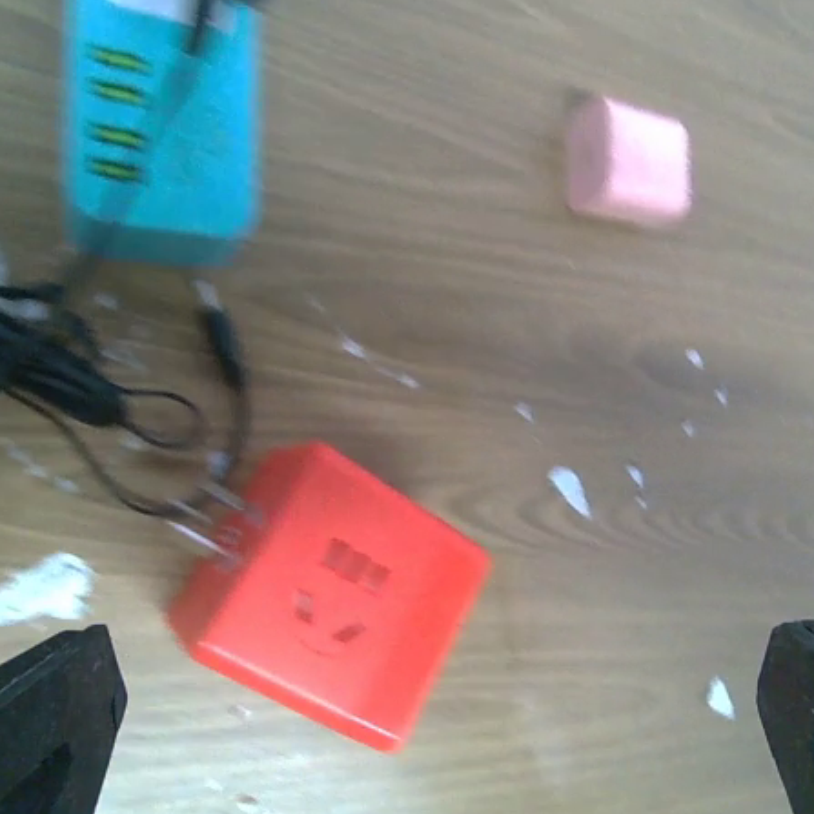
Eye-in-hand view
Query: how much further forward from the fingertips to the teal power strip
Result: 5.4 inches
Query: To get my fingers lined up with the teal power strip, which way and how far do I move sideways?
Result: Left: 3.0 inches
